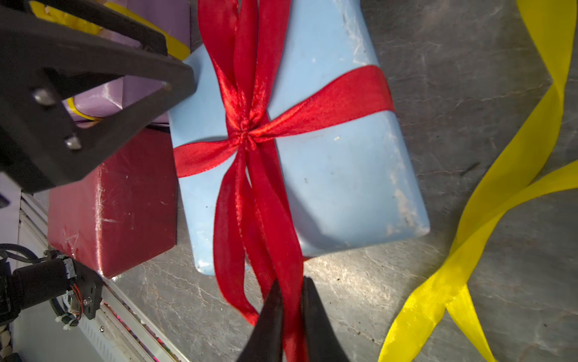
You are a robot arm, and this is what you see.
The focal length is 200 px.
closer to camera (the spot at (240, 78) vs the spot at (469, 325)) = The spot at (240, 78)
the spot at (142, 158) depth estimate = 21.3 cm
the spot at (483, 341) depth from viewpoint = 12.1 cm
real distance the spot at (215, 30) to the spot at (142, 158) = 17.3 cm
